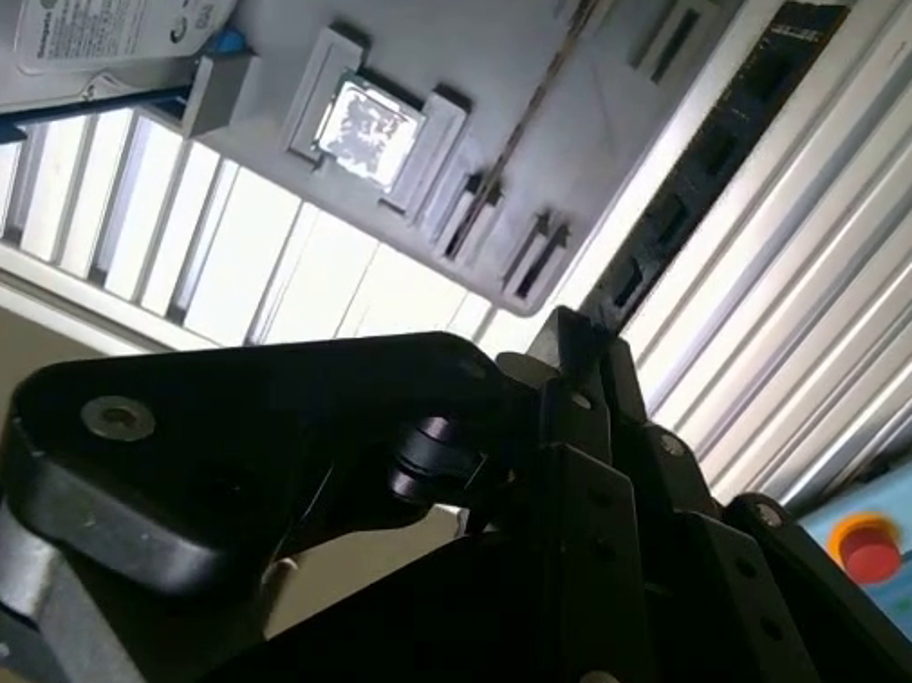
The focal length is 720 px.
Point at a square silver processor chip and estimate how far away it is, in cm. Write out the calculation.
Pixel: (371, 129)
Endpoints: (329, 111), (409, 153)
Apparent size = sqrt((409 - 329)**2 + (153 - 111)**2) = 90 px
True size ~ 3.6 cm
Depth = focal length * true size / apparent size = 720 * 3.6 / 90 = 28.8 cm
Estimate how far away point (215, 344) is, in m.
0.368
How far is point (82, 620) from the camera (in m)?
0.066
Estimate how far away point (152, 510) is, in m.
0.065
